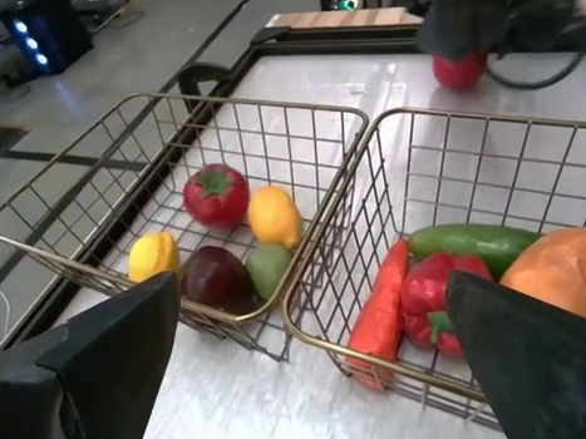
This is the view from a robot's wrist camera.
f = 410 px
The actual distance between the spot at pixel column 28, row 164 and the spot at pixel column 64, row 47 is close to 1.5 metres.
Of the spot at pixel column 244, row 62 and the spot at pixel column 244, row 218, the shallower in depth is the spot at pixel column 244, row 218.
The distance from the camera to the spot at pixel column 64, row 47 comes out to 3.2 metres.
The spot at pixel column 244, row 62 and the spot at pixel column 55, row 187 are 1.9 metres apart.
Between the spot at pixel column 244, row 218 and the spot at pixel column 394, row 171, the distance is 0.2 metres.
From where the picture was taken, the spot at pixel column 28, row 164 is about 2.3 metres away.
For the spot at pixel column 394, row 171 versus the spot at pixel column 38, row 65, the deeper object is the spot at pixel column 38, row 65.
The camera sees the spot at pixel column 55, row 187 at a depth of 2.1 metres.
